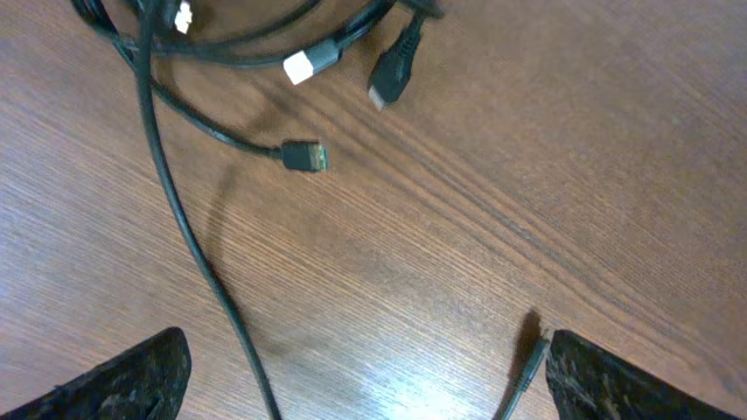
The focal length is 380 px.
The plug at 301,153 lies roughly 13.1 centimeters from the fingertips.
